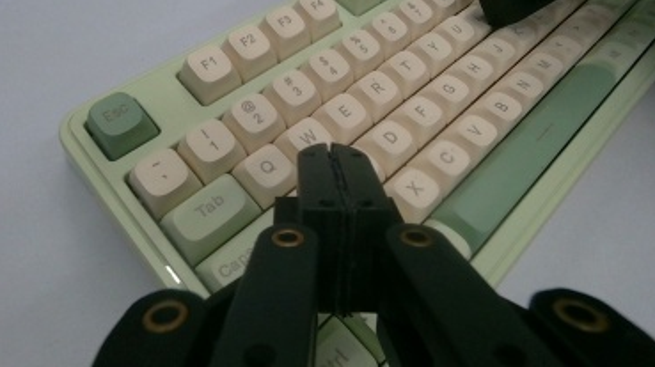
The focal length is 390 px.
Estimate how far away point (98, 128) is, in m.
0.126
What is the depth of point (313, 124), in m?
0.141
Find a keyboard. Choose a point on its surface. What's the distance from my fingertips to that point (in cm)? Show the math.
Where the fingertips would meet: at (320, 180), depth: about 11.4 cm
Keyboard: at (480, 109), depth: about 15.4 cm
Ahead = object depth - fingertip depth = 15.4 - 11.4 = 4.0 cm
Right of the fingertips: about 6.8 cm
Down from the fingertips: about -2.6 cm
Total distance = sqrt(ahead^2 + right^2 + down^2) = sqrt(4.0^2 + 6.8^2 + (-2.6)^2) = 8.3 cm
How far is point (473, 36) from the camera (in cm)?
17.6
